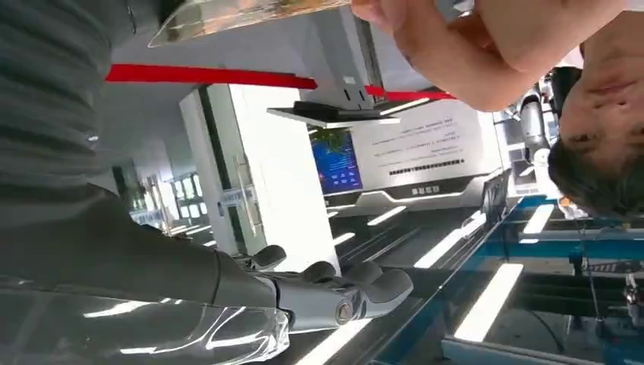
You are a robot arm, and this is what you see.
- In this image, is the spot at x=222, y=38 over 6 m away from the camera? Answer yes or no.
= no
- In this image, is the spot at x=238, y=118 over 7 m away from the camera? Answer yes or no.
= no
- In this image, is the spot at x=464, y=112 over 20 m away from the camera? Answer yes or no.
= no
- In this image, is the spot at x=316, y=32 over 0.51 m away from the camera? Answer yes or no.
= yes
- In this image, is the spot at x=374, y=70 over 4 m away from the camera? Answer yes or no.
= no
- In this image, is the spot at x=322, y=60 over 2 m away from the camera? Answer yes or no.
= no
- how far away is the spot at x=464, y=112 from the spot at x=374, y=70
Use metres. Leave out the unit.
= 5.87
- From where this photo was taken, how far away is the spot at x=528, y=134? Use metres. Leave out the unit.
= 1.58
